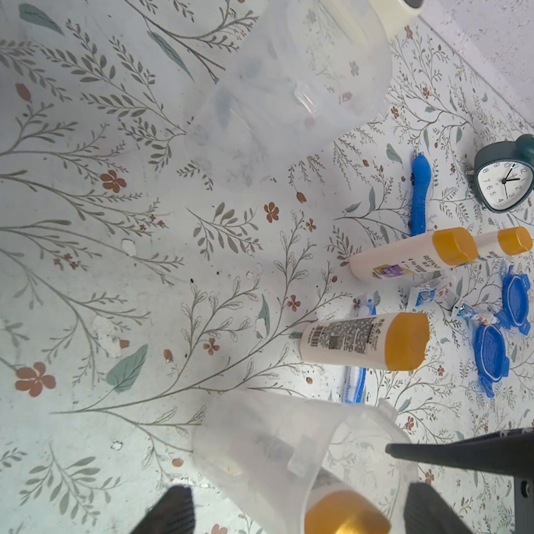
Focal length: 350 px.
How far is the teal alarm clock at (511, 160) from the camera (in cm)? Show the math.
Physical span ~ 9.1 cm
Edge pixels: (500, 141), (531, 192)
Span in the image = sqrt((531 - 500)**2 + (192 - 141)**2) = 60 px
Depth = focal length * physical span / span in the image = 350 * 9.1 / 60 = 53.1 cm
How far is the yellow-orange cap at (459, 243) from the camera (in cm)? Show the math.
Physical span ~ 3.4 cm
Edge pixels: (436, 250), (475, 240)
Span in the image = sqrt((475 - 436)**2 + (250 - 240)**2) = 40 px
Depth = focal length * physical span / span in the image = 350 * 3.4 / 40 = 29.8 cm
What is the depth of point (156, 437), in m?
0.240
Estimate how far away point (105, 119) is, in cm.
23.4
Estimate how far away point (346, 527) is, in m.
0.167
